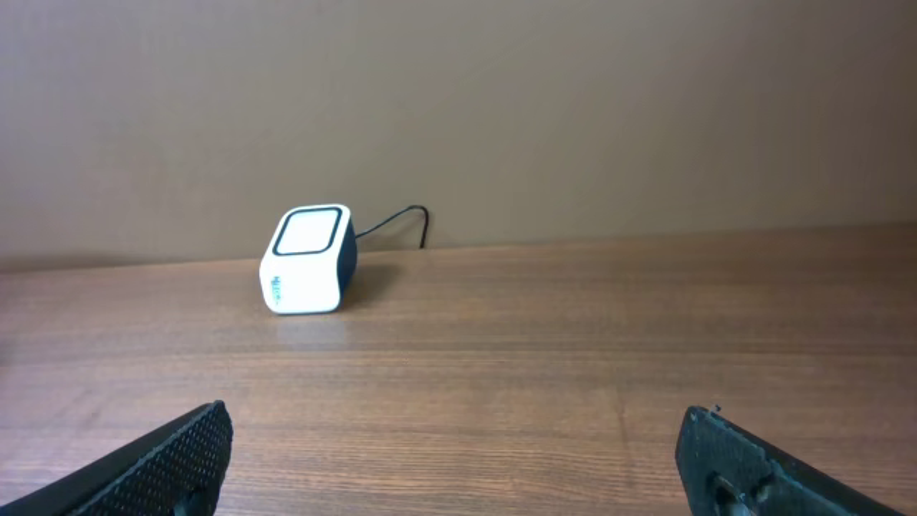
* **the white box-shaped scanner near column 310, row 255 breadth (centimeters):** 10.4
